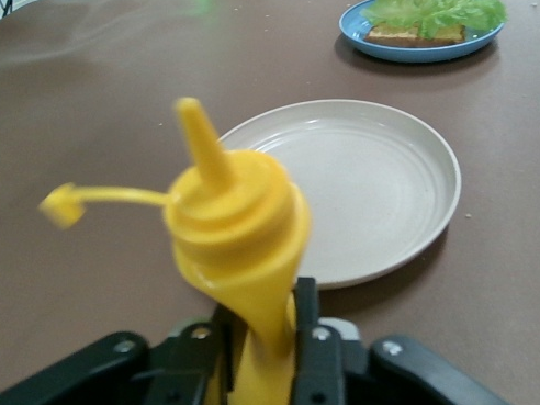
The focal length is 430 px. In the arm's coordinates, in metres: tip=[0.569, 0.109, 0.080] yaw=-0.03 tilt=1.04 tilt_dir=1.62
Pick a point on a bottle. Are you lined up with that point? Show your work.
Bottle: at (239, 244)
Spot straight below the gripper: (274, 302)
Offset right in the image ≈ 0.002 m
Offset up in the image ≈ -0.019 m (measured in the arm's xy plane; from this camera angle, the point appears above the landing spot)
Image right, in the arm's axes = (cos(yaw), sin(yaw)) = (cos(-0.03), sin(-0.03)) = (1.000, -0.030)
Image up, in the arm's axes = (-sin(yaw), cos(yaw)) = (0.030, 1.000)
Move = offset right × image right + offset up × image up = 0.002 × (1.000, -0.030) + (-0.019) × (0.030, 1.000) = (0.001, -0.019) m
Goal = tip + move = (0.569, 0.109) + (0.001, -0.019) = (0.570, 0.090) m
Distance to move = √(0.001² + (-0.019)²) = 0.019 m
Lined up (within 0.02 m)? 0.019 < 0.02, so yes
